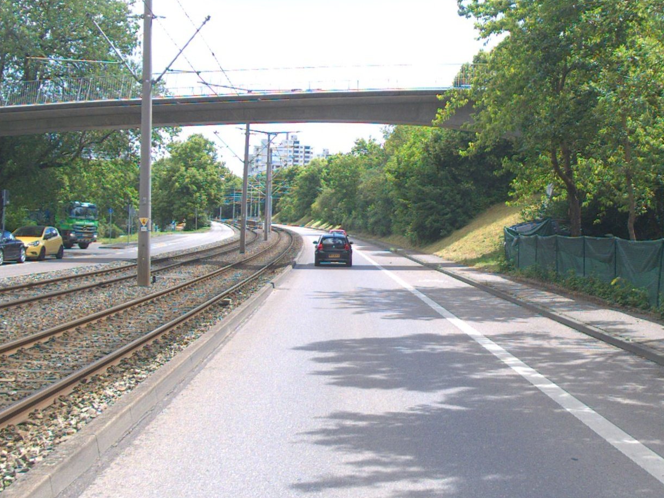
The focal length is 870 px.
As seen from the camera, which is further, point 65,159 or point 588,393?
point 65,159

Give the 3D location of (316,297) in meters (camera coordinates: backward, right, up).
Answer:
(-22.41, -0.38, -1.18)

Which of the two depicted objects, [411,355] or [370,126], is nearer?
[411,355]

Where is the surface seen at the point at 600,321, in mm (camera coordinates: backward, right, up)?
(-15259, 4755, -1231)

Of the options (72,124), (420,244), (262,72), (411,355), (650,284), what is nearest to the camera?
(411,355)

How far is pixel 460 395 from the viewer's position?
28.7ft

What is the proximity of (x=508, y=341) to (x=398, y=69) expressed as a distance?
28513 millimetres

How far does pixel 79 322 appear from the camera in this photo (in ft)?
53.0

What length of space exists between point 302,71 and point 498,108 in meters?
17.5

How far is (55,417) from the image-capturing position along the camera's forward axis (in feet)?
26.2

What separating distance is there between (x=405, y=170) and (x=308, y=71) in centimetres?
2892

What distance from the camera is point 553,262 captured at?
25.6 m

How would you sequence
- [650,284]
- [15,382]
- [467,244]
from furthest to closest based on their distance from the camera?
[467,244] → [650,284] → [15,382]

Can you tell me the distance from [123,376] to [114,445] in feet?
13.1

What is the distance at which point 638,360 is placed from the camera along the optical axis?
1122cm

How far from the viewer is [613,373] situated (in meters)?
10.2

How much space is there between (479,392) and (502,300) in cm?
1332

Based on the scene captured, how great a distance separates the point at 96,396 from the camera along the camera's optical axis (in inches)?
355

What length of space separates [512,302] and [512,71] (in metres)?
6.12

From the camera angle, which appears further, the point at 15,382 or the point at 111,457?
the point at 15,382

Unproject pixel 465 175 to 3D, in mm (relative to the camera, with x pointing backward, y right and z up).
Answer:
(-57911, 8935, 4656)

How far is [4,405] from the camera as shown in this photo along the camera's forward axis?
875 cm

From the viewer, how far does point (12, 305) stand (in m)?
19.4
